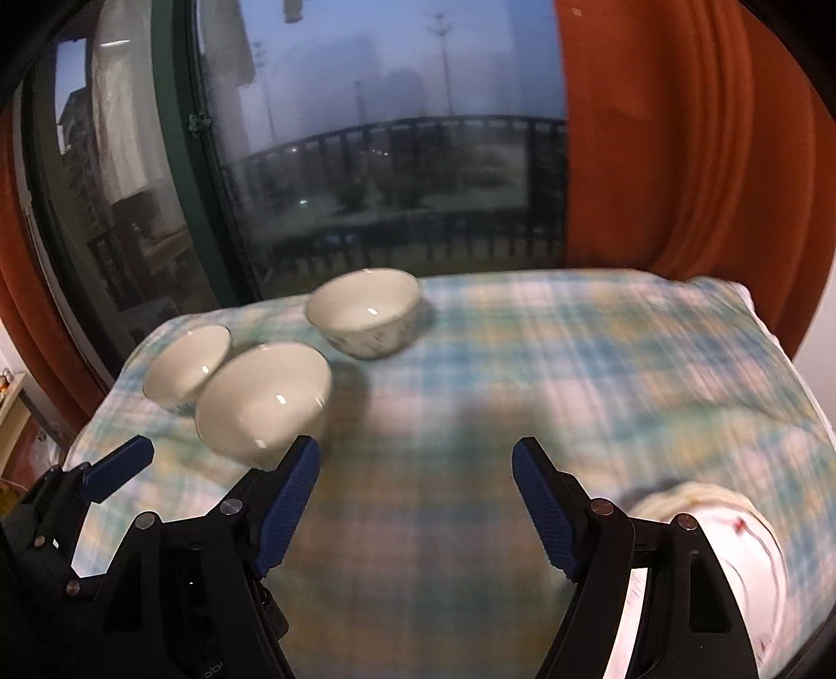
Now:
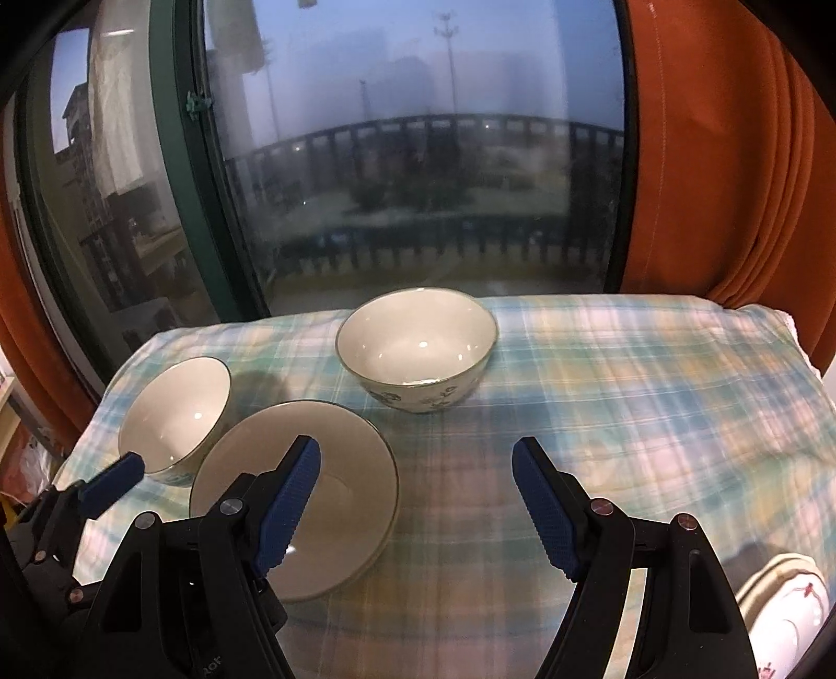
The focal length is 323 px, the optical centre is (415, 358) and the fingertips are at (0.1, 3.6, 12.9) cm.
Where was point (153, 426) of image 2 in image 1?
[167, 382]
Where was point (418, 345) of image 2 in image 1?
[368, 310]
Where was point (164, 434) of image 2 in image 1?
[176, 387]
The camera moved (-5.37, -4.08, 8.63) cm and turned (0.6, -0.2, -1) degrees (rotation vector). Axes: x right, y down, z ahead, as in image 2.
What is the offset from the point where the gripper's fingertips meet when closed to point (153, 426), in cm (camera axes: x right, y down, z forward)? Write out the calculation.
In image 1: (167, 382)
Lens distortion: too large to triangulate
Depth by eye ≈ 22.2 cm
Right of the camera ≈ -24.4 cm
Down from the camera ≈ 6.4 cm
Offset = (right, down, depth) - fingertips = (-24.4, 6.4, 22.2) - (0.1, 3.6, 12.9) = (-24.5, 2.8, 9.3) cm
Between the fingers? no
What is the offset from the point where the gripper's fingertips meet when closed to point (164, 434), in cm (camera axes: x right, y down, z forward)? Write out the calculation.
In image 1: (176, 387)
Lens distortion: too large to triangulate
Depth by eye ≈ 23.0 cm
Right of the camera ≈ -23.6 cm
Down from the camera ≈ 7.2 cm
Offset = (right, down, depth) - fingertips = (-23.6, 7.2, 23.0) - (0.1, 3.6, 12.9) = (-23.7, 3.6, 10.1) cm
Between the fingers? no
